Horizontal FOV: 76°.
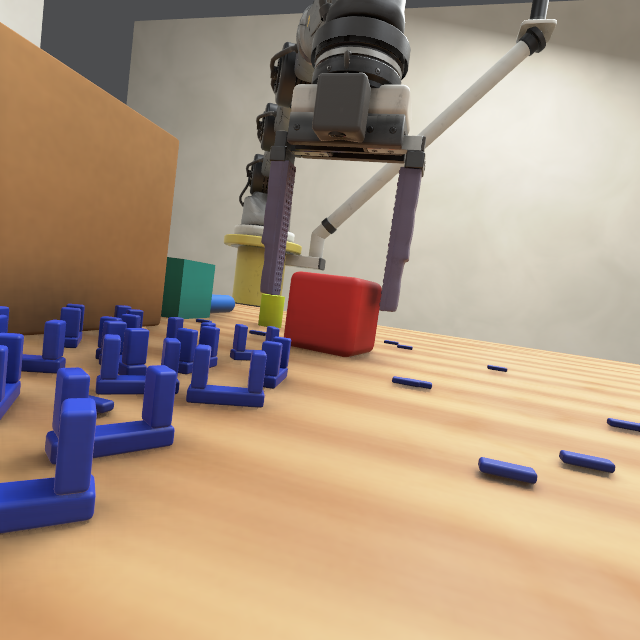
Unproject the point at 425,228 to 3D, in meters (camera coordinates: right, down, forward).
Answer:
(0.609, -0.528, 2.358)

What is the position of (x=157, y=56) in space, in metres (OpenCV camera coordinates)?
(-1.105, -1.791, 2.777)

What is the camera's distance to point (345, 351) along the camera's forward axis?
27.5cm

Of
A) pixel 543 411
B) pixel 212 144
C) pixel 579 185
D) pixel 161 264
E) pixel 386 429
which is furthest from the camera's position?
pixel 212 144

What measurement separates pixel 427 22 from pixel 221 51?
1295mm

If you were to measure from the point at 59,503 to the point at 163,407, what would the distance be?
1.35 inches

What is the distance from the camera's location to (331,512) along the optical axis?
8.1cm

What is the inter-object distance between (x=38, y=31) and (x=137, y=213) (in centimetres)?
241.8

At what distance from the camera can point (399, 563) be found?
68 mm

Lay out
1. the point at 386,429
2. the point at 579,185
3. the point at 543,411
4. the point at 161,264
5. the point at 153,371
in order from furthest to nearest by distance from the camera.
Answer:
the point at 579,185 > the point at 161,264 > the point at 543,411 > the point at 386,429 > the point at 153,371

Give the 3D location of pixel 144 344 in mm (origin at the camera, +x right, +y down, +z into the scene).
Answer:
(-68, 10, 159)

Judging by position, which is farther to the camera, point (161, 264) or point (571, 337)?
point (571, 337)

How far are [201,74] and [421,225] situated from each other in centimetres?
177.1

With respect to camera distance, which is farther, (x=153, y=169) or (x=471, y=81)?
(x=471, y=81)

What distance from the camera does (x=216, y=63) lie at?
266.5 cm

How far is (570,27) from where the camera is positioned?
2.13 m

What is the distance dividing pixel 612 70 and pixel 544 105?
34.0 centimetres

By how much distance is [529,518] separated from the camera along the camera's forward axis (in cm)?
8.9

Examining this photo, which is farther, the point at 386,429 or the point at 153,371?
the point at 386,429

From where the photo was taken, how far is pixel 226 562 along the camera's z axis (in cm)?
6.2

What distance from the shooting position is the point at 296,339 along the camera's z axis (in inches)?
11.42

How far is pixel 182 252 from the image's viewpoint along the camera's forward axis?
2.78m

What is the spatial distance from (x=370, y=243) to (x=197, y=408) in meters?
2.39
